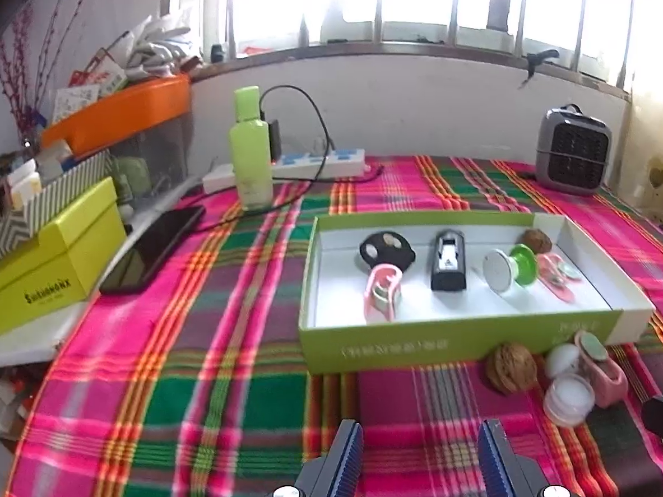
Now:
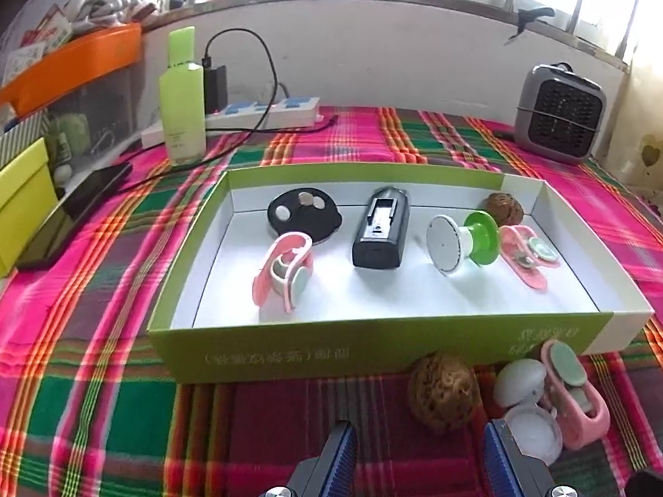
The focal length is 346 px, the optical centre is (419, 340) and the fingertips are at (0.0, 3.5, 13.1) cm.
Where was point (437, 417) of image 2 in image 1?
[512, 382]
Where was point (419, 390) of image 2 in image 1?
[498, 365]
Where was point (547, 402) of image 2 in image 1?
[582, 373]
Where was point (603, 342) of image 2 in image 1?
[620, 334]
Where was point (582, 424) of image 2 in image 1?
[607, 388]
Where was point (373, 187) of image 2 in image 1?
[434, 230]
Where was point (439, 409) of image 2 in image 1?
[513, 376]
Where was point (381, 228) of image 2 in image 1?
[451, 261]
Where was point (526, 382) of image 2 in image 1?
[566, 359]
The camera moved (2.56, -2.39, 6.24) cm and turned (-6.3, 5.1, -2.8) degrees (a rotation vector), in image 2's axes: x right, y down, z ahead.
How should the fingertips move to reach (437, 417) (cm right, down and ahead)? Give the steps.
Match in image 1: (512, 382)
Lens distortion: small
With the camera's turn undone = (512, 382) rotated by (6.3, -5.1, 2.8) degrees = (478, 347)
Shift in y = 347 - 417 = -70 px
Pixels from centre = 347 - 340 = 7 px
Depth = (focal length · move down - pixels from centre · move ahead) / shift = (346 · (-2.39) - 7 · 6.24) / (-70) = (-826.94 - 43.68) / (-70) = -870.62 / (-70) = 12.4 cm
Right of the camera = (x - centre x) · depth / focal length = (437 - 419) · 12.4 / 346 = 0.6 cm
Down from the camera = (y - centre y) · depth / focal length = (417 - 340) · 12.4 / 346 = 2.8 cm
Offset = (right, down, depth) - fingertips = (0.6, 2.8, 12.4) - (0.0, 3.5, 13.1) = (0.6, -0.7, -0.7) cm
Between the fingers? yes
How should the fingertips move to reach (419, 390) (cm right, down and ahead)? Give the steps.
Match in image 1: (498, 365)
Lens distortion: small
With the camera's turn undone = (498, 365) rotated by (6.3, -5.1, 2.8) degrees = (466, 330)
Shift in y = 330 - 390 = -60 px
Pixels from centre = 330 - 340 = -10 px
Depth = (focal length · move down - pixels from centre · move ahead) / shift = (346 · (-2.39) - (-10) · 6.24) / (-60) = (-826.94 - (-62.4)) / (-60) = -764.54 / (-60) = 12.7 cm
Right of the camera = (x - centre x) · depth / focal length = (419 - 419) · 12.7 / 346 = 0.0 cm
Down from the camera = (y - centre y) · depth / focal length = (390 - 340) · 12.7 / 346 = 1.8 cm
Offset = (right, down, depth) - fingertips = (0.0, 1.8, 12.7) - (0.0, 3.5, 13.1) = (0.0, -1.7, -0.4) cm
Between the fingers? maybe
